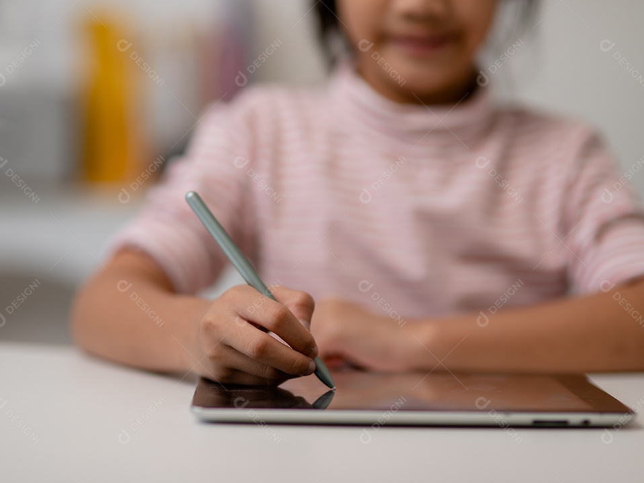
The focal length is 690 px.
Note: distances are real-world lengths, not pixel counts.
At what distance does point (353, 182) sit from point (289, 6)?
797 mm

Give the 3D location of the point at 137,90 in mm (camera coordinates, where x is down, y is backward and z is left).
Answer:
(-312, -1436, 383)

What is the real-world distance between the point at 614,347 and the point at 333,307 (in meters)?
0.25

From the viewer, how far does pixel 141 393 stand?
48 cm

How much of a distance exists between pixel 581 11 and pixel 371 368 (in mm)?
1168

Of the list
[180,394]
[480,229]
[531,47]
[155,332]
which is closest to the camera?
[180,394]

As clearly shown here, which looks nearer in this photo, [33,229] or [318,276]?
[318,276]

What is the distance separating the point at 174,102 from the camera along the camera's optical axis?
4.79 feet

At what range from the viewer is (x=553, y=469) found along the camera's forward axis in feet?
1.09

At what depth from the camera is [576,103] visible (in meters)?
1.49

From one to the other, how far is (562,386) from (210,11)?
1.26m

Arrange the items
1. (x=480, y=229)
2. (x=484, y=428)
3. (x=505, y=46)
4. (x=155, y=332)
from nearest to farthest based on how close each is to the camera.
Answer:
(x=484, y=428), (x=155, y=332), (x=480, y=229), (x=505, y=46)

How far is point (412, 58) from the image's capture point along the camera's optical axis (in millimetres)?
844

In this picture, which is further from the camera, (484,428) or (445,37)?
(445,37)

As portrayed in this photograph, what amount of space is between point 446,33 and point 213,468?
2.13 ft

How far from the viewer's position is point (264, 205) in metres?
0.85

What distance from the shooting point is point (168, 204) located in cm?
79

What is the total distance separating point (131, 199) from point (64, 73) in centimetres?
31

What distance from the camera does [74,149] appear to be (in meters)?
1.46

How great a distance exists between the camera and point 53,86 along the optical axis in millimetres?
1447

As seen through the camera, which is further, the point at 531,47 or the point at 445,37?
the point at 531,47

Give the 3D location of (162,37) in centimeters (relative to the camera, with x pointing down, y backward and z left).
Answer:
(-43, -148, 34)

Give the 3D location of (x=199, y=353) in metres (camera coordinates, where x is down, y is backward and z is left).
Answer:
(0.08, -0.49, 0.09)
